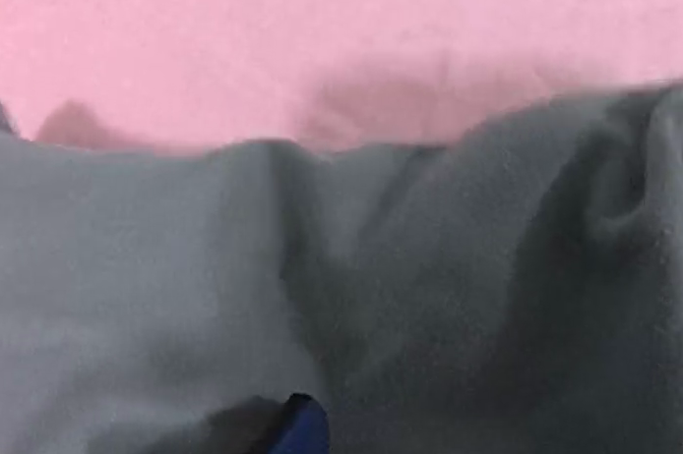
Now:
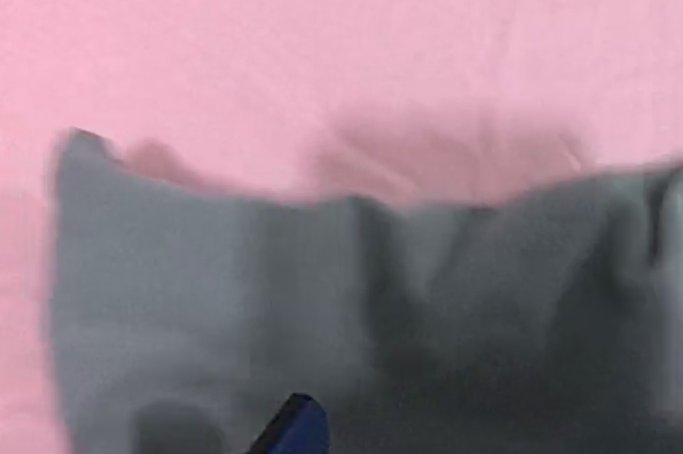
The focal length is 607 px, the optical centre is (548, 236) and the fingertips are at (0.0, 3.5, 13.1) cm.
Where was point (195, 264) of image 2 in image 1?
[91, 234]
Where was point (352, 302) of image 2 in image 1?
[270, 268]
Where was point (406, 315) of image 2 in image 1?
[331, 283]
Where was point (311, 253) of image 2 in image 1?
[216, 211]
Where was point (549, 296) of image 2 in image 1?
[508, 251]
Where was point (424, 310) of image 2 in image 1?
[349, 275]
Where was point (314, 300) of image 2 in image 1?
[224, 268]
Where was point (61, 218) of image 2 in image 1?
out of view
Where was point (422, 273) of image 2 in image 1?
[349, 229]
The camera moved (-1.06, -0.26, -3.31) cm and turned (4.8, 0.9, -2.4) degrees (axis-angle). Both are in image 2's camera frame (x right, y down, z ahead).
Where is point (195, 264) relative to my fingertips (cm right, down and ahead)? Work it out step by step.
In image 1: (91, 234)
Lens distortion: too large to triangulate
Estimated depth ≈ 14.3 cm
Right of the camera ≈ -9.5 cm
Down from the camera ≈ 0.8 cm
From the fingertips = (right, down, depth) − fingertips = (-9.5, 0.8, 14.3) − (0.0, 3.5, 13.1) = (-9.5, -2.7, 1.2) cm
Between the fingers? no
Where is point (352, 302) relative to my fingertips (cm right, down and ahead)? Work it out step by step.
In image 1: (270, 268)
Lens distortion: too large to triangulate
Estimated depth ≈ 15.1 cm
Right of the camera ≈ -5.1 cm
Down from the camera ≈ 1.7 cm
From the fingertips = (right, down, depth) − fingertips = (-5.1, 1.7, 15.1) − (0.0, 3.5, 13.1) = (-5.1, -1.8, 2.0) cm
Between the fingers? no
